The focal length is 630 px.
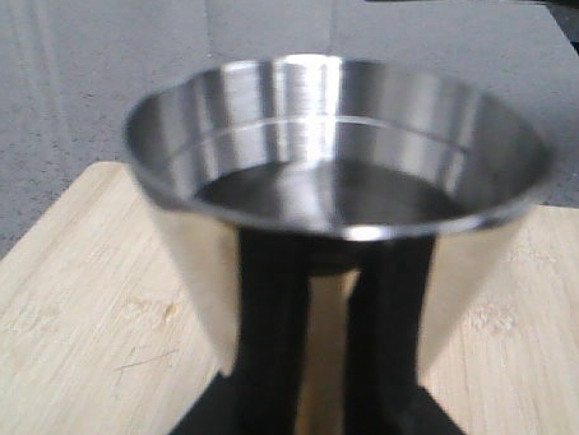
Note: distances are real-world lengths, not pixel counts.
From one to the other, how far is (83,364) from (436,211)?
5.99 inches

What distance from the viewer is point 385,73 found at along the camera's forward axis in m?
0.092

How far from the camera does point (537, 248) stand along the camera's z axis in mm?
264

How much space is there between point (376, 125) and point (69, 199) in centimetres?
22.6

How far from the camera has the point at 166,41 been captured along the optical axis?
1.752 feet

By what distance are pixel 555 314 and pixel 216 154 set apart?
0.182m

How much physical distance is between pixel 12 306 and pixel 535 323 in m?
0.187

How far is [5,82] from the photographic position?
45.2 cm

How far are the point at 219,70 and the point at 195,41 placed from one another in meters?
0.475

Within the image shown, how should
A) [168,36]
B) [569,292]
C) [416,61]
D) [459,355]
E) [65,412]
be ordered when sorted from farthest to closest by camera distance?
[168,36] > [416,61] > [569,292] > [459,355] > [65,412]

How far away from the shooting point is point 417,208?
3.66 inches

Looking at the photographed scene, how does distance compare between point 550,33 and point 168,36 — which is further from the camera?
point 550,33

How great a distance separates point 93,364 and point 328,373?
0.162 m

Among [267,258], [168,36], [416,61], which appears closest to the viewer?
[267,258]

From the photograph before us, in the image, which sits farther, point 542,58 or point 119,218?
point 542,58

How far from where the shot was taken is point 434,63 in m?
0.510

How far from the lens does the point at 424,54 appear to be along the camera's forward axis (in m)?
0.527

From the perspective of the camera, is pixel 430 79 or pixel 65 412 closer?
pixel 430 79

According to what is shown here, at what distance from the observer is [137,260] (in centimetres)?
25.3

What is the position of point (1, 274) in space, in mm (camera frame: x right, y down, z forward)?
(-108, 22, 245)

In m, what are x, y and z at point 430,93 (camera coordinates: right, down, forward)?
(0.021, -0.018, 0.091)

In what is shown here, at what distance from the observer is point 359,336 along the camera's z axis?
6.0cm

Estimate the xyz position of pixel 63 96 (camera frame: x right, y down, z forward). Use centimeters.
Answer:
(-15.2, -8.2, 43.3)
